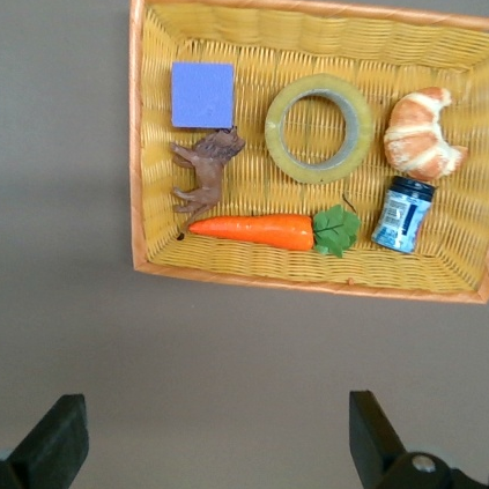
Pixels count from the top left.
Moving the center of a region of interest from the tape over to the croissant, is the horizontal move to the left or right?
right

If the wrist camera were aimed at the croissant, which way should it pan to aim at the tape, left or right?
left

